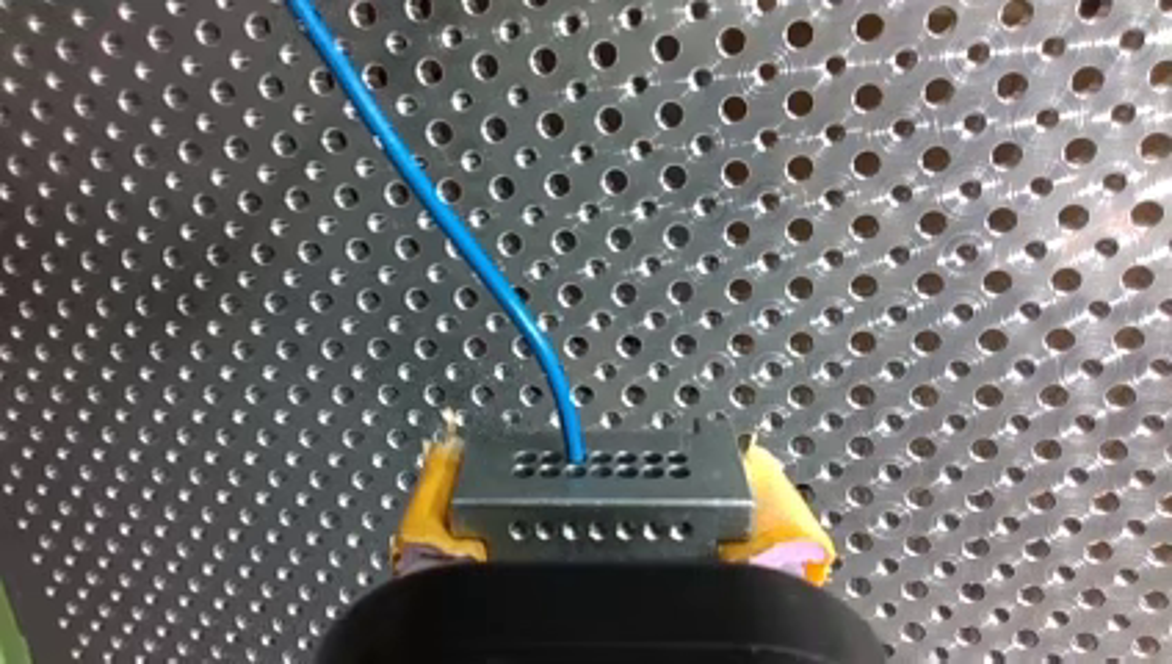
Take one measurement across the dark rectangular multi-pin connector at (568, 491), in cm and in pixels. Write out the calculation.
True size ≈ 4.0 cm
Edge pixels: (454, 491), (750, 491)
Size in the image = 750 − 454 = 296 px
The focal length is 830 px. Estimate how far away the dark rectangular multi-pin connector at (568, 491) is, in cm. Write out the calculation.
Distance from the camera = focal length × true size ÷ size in the image = 830 × 4.0 ÷ 296 = 11.2 cm
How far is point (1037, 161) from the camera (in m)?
0.250
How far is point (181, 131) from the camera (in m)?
0.309
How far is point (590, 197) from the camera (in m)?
0.284
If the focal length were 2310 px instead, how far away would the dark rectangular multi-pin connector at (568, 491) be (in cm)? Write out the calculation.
Distance from the camera = focal length × true size ÷ size in the image = 2310 × 4.0 ÷ 296 = 31.2 cm
